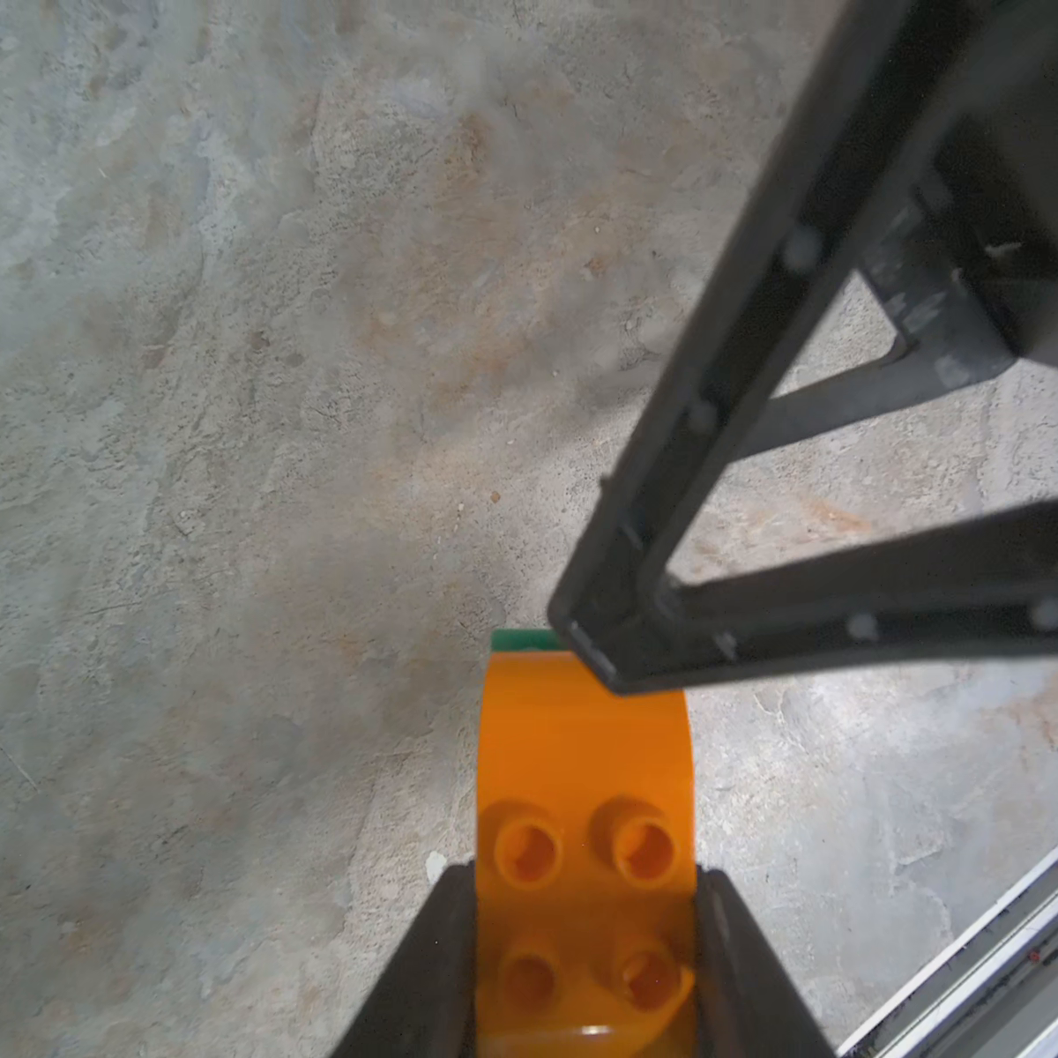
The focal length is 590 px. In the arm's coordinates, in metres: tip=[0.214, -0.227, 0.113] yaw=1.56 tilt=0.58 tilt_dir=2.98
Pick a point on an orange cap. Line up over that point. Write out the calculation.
Orange cap: pixel (583, 805)
Where the gripper would land: (594, 892)
Error right in the image ≈ -0.004 m
Error up in the image ≈ 0.018 m
Image right, in the arm's axes = (cos(yaw), sin(yaw)) = (cos(1.56), sin(1.56)) = (0.011, 1.000)
Image up, in the arm's axes = (-sin(yaw), cos(yaw)) = (-1.000, 0.011)
Move = error right × image right + error up × image up = -0.004 × (0.011, 1.000) + 0.018 × (-1.000, 0.011) = (-0.018, -0.004) m
New position = tip + move = (0.214, -0.227) + (-0.018, -0.004) = (0.196, -0.231) m
Distance to move = √((-0.018)² + (-0.004)²) = 0.018 m
Already lined up (within 0.02 m)? 0.018 < 0.02, so yes
